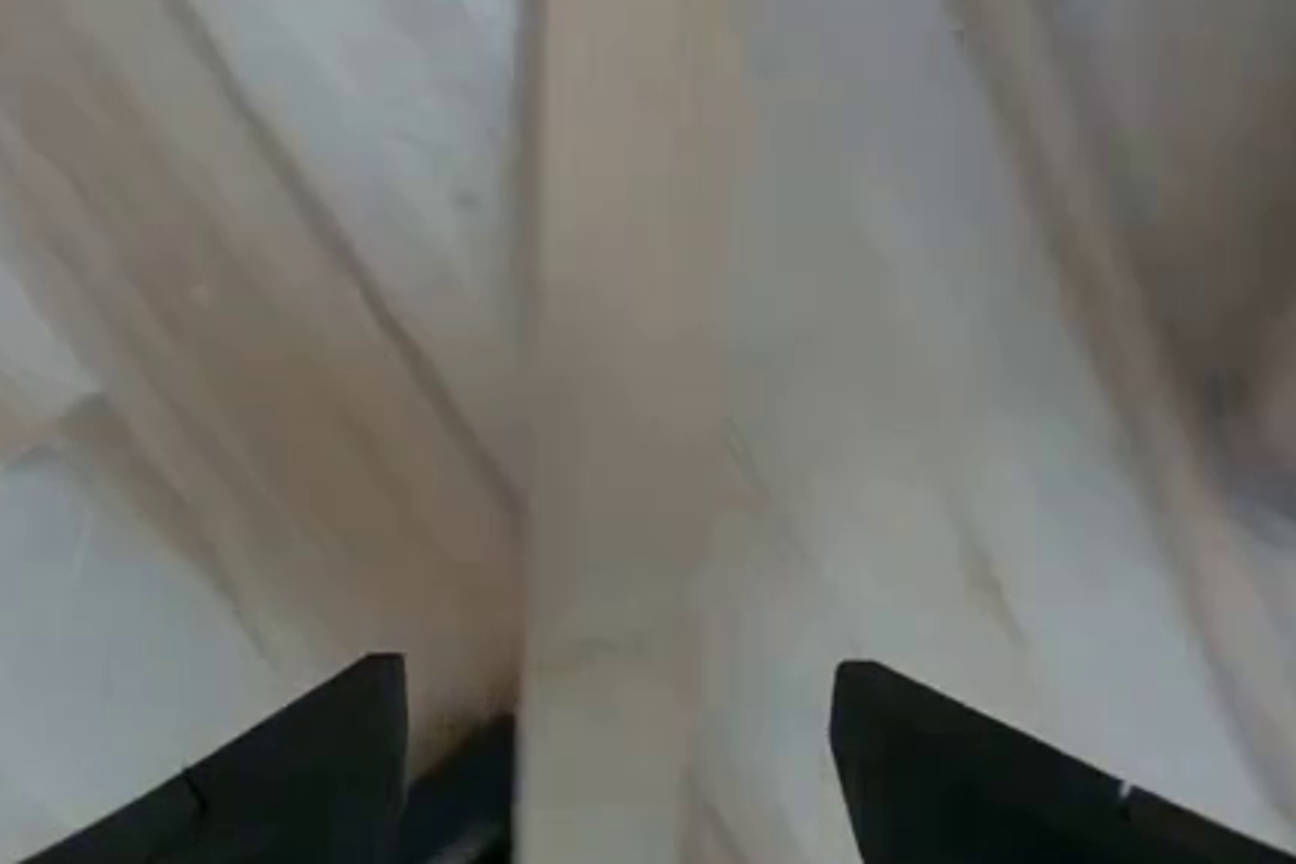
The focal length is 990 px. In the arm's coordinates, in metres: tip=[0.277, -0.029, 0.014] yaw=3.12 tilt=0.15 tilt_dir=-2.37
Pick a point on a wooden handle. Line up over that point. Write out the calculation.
Wooden handle: pixel (602, 436)
Where the gripper would land: (600, 645)
Error right in the image ≈ 0.001 m
Error up in the image ≈ 0.026 m
Image right, in the arm's axes = (cos(yaw), sin(yaw)) = (cos(3.12), sin(3.12)) = (-1.000, 0.022)
Image up, in the arm's axes = (-sin(yaw), cos(yaw)) = (-0.022, -1.000)
Move = error right × image right + error up × image up = 0.001 × (-1.000, 0.022) + 0.026 × (-0.022, -1.000) = (-0.002, -0.026) m
Target = tip + move = (0.277, -0.029) + (-0.002, -0.026) = (0.275, -0.055) m
Length of the move = √((-0.002)² + (-0.026)²) = 0.026 m
Lined up to begin with (within 0.02 m)? 0.026 ≥ 0.02, so no
